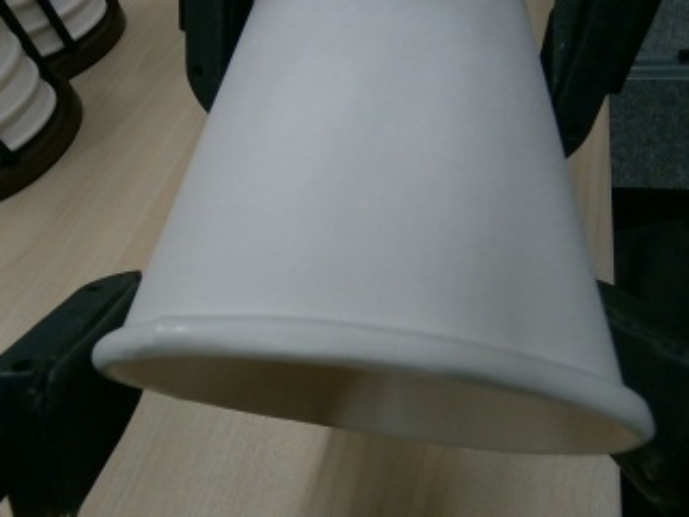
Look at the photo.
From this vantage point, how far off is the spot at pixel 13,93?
roughly 21.9 cm
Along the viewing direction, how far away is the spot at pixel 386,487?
roughly 13.8 cm
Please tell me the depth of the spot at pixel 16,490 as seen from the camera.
roughly 6.3 cm
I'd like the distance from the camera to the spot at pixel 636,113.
roughly 83.1 cm
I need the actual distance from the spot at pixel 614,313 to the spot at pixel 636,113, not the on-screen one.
roughly 91.0 cm
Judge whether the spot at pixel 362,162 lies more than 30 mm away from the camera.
yes
